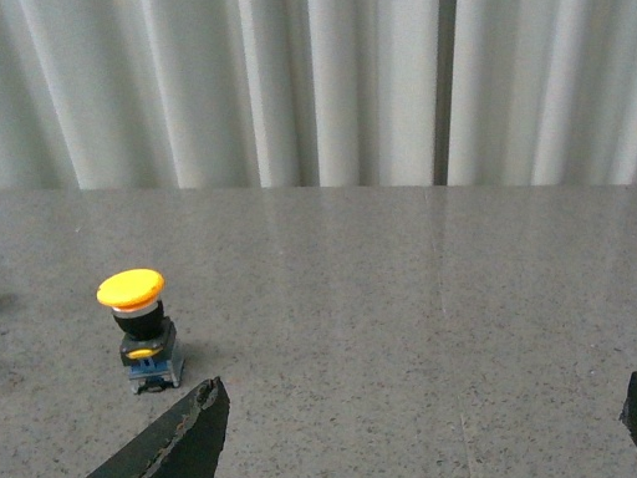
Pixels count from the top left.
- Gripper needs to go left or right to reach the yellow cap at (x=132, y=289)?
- left
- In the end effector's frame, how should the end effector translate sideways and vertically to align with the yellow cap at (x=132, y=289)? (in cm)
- left 15.4 cm / down 8.5 cm
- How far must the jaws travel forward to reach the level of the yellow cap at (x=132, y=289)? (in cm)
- 18.0 cm
